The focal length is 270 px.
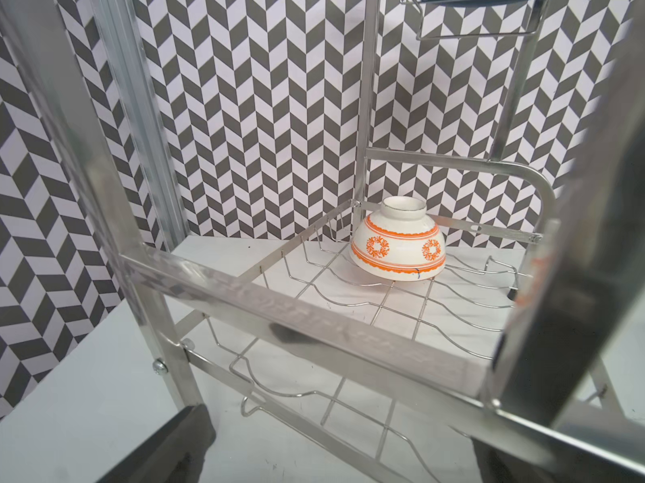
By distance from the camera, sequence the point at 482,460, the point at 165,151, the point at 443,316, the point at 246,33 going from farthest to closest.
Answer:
the point at 165,151
the point at 246,33
the point at 443,316
the point at 482,460

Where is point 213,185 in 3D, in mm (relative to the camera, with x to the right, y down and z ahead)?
(-195, -93, 486)

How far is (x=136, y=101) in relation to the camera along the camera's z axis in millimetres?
408

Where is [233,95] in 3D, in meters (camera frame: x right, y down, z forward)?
(-0.136, -0.209, 0.422)

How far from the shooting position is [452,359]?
0.080m

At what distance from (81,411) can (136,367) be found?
4.9cm

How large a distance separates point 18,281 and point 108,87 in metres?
0.270

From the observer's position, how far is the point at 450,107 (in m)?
0.412

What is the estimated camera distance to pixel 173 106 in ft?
1.418

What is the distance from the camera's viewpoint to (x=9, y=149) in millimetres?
260

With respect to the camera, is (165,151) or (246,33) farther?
(165,151)

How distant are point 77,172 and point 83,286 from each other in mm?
316

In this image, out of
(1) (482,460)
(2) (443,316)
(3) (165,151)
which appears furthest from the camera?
(3) (165,151)

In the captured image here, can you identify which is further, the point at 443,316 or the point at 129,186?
the point at 129,186

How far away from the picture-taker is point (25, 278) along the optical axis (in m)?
0.270

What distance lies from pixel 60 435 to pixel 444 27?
0.578 meters

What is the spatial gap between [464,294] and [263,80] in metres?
0.407

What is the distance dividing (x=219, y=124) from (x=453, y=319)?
0.433 metres

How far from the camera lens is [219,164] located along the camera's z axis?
46.8 centimetres

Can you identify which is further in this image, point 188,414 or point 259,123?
point 259,123

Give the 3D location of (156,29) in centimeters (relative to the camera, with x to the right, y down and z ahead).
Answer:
(-23.7, -28.1, 39.3)

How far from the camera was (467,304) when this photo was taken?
1.142 ft

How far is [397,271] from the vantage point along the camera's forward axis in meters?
0.308
